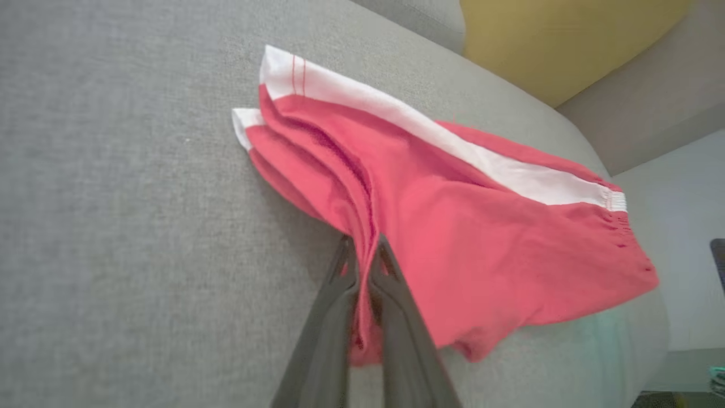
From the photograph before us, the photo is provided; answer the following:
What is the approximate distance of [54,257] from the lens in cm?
8.9

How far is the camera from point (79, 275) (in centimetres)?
9.1

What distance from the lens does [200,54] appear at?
14.8 cm

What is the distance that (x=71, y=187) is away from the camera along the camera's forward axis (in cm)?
9.8

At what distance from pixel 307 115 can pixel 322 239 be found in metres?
0.07

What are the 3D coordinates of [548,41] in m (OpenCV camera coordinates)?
(0.351, -0.333, 0.506)

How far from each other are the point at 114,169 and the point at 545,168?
11.40 inches

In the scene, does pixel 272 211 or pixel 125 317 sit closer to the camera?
pixel 125 317

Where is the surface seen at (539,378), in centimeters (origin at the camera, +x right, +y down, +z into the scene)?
(13.2, 12.1, 20.1)

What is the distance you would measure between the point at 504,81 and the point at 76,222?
1.600ft

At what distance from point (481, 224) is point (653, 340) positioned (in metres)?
0.41

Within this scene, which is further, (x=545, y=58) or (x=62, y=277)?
(x=545, y=58)

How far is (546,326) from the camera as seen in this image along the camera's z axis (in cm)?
22.0

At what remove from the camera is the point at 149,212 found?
0.11 meters

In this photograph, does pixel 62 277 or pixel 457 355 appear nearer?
pixel 62 277

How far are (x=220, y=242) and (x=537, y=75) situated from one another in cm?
69.8

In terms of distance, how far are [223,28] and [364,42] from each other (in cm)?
12.0

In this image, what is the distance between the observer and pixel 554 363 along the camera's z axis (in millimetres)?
216

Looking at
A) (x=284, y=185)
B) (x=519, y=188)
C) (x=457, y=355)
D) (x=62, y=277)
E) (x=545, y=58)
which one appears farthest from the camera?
(x=545, y=58)

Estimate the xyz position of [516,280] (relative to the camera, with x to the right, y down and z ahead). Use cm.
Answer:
(10.7, 4.5, 19.2)

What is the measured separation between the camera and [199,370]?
10.0cm

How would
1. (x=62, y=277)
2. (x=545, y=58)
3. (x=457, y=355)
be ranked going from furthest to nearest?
(x=545, y=58)
(x=457, y=355)
(x=62, y=277)

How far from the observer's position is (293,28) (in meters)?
0.20
